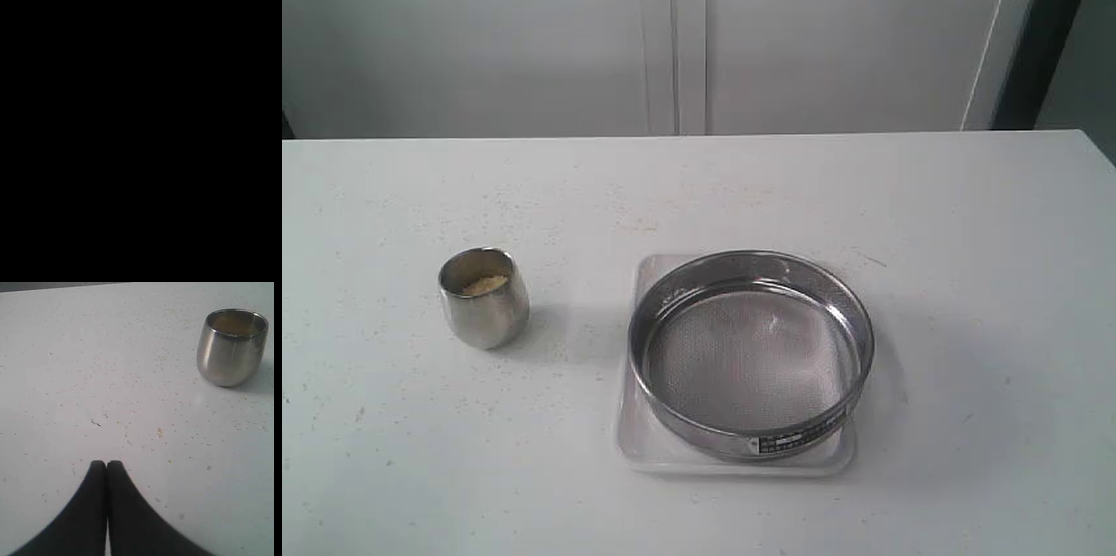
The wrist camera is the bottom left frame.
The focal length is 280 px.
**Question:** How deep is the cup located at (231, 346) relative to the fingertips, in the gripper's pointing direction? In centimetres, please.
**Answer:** It's 21 cm.

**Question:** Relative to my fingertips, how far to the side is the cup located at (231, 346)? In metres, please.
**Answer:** 0.14 m right or so.

